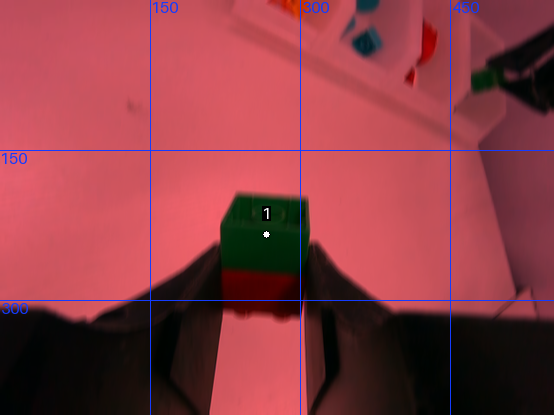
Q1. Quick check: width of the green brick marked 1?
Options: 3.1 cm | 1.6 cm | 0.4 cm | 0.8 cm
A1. 3.1 cm

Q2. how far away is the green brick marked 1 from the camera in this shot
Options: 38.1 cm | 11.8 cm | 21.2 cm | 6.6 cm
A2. 11.8 cm

